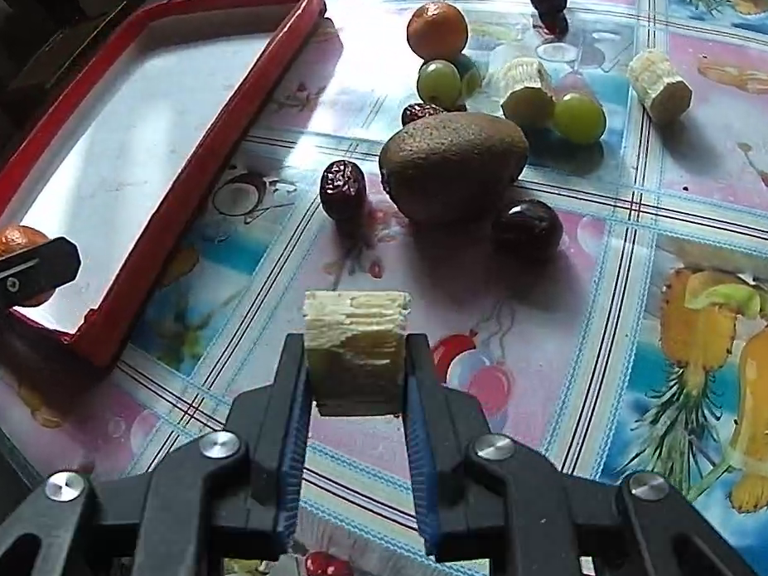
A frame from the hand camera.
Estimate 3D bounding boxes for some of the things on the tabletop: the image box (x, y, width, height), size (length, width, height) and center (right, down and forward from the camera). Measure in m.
1. dark purple grape: [491, 199, 72, 61]; [0.025, 0.020, 0.021]; [0.057, -0.019, 0.194] m
2. green grape: [552, 92, 54, 52]; [0.022, 0.017, 0.020]; [0.092, -0.073, 0.215] m
3. dark purple grape: [319, 160, 48, 65]; [0.026, 0.019, 0.019]; [-0.016, -0.042, 0.228] m

